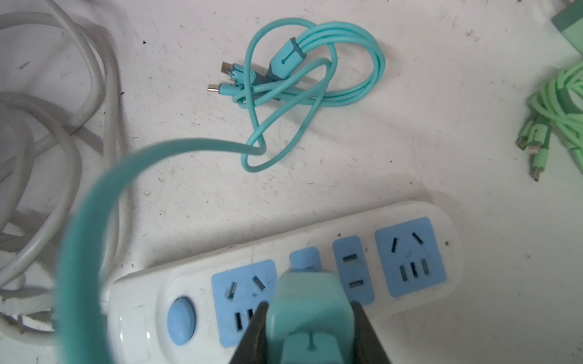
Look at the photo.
Question: Depth reading at point x=539, y=312, in cm? Digits only.
Answer: 16.2

Question: Give the depth of point x=498, y=17 relative to the camera. In cm, please. Digits only.
Answer: 19.2

Question: What's the distance to point x=210, y=292 from the camera position, in cm? Digits only.
Answer: 14.0

